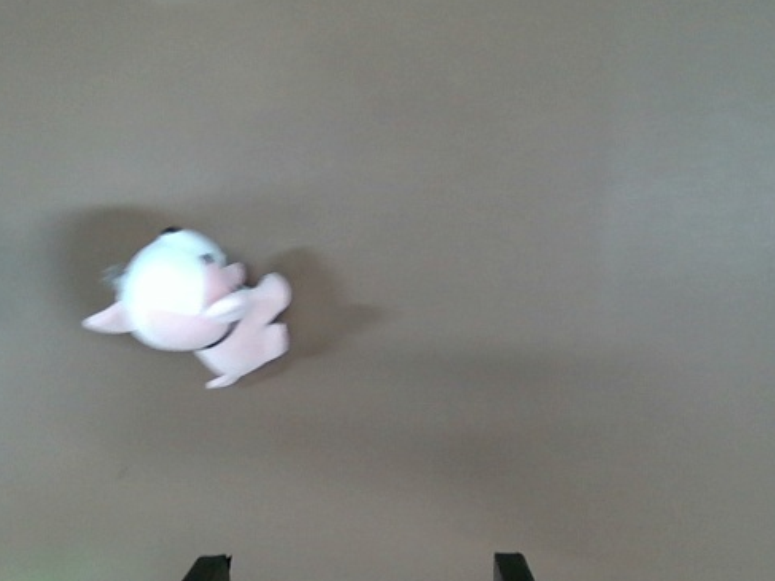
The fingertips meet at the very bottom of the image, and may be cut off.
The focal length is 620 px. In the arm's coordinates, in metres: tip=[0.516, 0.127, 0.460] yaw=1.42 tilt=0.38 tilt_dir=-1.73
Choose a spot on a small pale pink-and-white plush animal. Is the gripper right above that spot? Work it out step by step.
Small pale pink-and-white plush animal: at (183, 298)
Where the gripper would land: (563, 360)
Error right in the picture ≈ -0.313 m
Error up in the picture ≈ 0.066 m
Picture right, in the arm's axes = (cos(yaw), sin(yaw)) = (cos(1.42), sin(1.42)) = (0.150, 0.989)
Picture up, in the arm's axes = (-sin(yaw), cos(yaw)) = (-0.989, 0.150)
Move = error right * picture right + error up * picture up = -0.313 * (0.150, 0.989) + 0.066 * (-0.989, 0.150) = (-0.112, -0.300) m
Target = tip + move = (0.516, 0.127) + (-0.112, -0.300) = (0.404, -0.173) m
Distance to move = sqrt((-0.112)^2 + (-0.300)^2) = 0.320 m
Lined up (within 0.02 m)? 0.320 >= 0.02, so no
